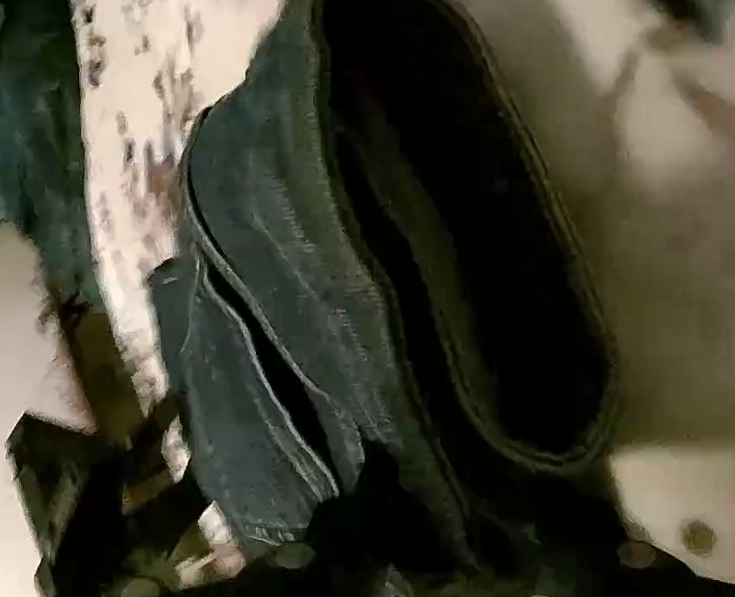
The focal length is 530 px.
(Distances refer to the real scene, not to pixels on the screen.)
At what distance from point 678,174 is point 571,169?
2.7 cm

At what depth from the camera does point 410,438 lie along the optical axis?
99 mm

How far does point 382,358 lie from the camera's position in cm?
9.9

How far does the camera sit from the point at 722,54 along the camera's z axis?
0.251ft

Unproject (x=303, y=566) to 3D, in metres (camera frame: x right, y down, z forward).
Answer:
(-0.012, 0.045, 0.079)

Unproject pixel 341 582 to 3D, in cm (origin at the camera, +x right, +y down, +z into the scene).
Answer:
(-0.6, 4.6, 7.7)

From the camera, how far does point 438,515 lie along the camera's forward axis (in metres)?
0.10

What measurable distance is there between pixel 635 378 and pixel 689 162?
2.11 inches

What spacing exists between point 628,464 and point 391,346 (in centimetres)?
7.5

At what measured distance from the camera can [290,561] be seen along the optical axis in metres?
0.08

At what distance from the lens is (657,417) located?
11.0 centimetres

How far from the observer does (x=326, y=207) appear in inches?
3.86

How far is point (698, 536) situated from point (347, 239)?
0.12 m

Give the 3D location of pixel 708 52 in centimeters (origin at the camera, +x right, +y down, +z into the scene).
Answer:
(6.5, -5.1, 7.9)

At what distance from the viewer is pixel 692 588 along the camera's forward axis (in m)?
0.06

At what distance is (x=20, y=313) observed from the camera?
179.1 centimetres
